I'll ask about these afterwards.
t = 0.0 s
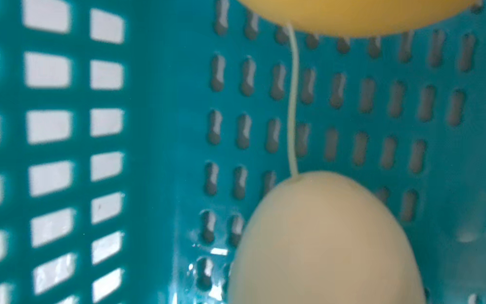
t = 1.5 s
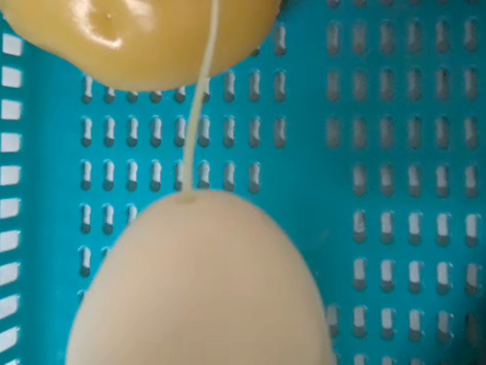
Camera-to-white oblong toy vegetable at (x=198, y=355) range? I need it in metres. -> The white oblong toy vegetable at (x=198, y=355) sits about 0.076 m away.
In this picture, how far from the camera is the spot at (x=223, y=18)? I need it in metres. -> Maybe 0.132 m.
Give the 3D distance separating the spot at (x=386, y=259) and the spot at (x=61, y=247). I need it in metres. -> Roughly 0.117 m.
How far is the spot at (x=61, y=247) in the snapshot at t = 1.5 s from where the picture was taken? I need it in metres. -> Depth: 0.181 m.
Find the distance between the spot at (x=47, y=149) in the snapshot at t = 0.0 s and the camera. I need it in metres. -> That's 0.083 m.
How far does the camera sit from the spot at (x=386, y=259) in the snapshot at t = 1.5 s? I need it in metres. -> Roughly 0.174 m from the viewpoint.
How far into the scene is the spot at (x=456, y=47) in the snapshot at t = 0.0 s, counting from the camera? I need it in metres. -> I'd estimate 0.084 m.
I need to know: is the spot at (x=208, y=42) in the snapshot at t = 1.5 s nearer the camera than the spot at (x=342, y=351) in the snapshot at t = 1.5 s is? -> yes
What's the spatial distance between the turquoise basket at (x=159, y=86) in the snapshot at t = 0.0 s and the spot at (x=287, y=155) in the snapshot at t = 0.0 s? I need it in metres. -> It comes to 0.041 m.
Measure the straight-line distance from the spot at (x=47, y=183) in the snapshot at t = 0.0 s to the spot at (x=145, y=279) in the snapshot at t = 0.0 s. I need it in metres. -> About 0.045 m apart.
